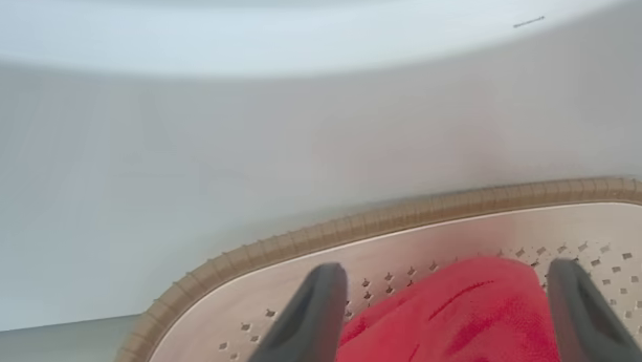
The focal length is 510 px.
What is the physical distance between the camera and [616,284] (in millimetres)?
298

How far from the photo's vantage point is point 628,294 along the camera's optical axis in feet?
0.95

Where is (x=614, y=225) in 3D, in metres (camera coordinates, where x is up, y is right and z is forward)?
(-0.026, 0.178, 0.279)

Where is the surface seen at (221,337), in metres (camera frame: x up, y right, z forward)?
(-0.078, -0.048, 0.264)

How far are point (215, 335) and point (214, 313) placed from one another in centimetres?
1.1

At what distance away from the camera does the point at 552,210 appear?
28.6 cm

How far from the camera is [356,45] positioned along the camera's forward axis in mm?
220

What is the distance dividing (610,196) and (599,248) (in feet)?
0.15

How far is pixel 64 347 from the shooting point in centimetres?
38.6

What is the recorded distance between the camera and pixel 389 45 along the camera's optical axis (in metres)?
0.22

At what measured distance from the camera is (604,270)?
0.30m

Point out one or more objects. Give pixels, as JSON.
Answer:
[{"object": "washing machine", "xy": [299, 121]}]

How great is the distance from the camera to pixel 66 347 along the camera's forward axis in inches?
15.17
